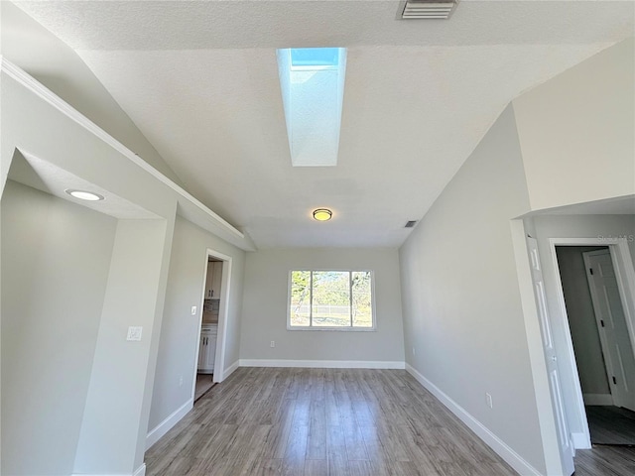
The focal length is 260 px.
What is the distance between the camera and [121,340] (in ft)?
6.79

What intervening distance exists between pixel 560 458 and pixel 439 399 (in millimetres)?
1871

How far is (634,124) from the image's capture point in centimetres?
156

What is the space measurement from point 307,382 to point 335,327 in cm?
140

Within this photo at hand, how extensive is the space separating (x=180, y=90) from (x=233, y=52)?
584 millimetres

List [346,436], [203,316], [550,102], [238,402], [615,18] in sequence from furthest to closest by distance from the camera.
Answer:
[203,316] → [238,402] → [346,436] → [550,102] → [615,18]

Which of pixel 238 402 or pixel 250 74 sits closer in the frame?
pixel 250 74

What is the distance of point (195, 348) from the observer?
335cm

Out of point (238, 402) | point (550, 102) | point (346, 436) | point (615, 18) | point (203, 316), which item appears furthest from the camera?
point (203, 316)

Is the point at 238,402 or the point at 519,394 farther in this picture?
the point at 238,402

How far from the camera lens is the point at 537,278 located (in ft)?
7.14

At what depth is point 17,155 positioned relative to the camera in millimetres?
1312

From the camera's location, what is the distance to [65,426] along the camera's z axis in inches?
73.0

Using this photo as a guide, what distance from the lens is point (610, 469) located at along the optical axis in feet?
6.89

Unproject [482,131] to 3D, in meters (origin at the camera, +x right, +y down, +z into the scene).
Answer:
(1.54, -1.00, 2.38)

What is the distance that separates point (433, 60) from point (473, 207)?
5.04 feet

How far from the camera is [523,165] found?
198cm

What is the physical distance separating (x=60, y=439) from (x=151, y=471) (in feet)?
2.34

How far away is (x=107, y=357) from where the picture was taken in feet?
6.71

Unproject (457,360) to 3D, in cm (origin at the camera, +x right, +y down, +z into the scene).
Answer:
(167, 146, 304)

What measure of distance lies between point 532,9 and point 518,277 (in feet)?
5.78

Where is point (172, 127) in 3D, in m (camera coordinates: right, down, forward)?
(-1.31, -1.00, 2.30)

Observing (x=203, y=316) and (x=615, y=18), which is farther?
(x=203, y=316)
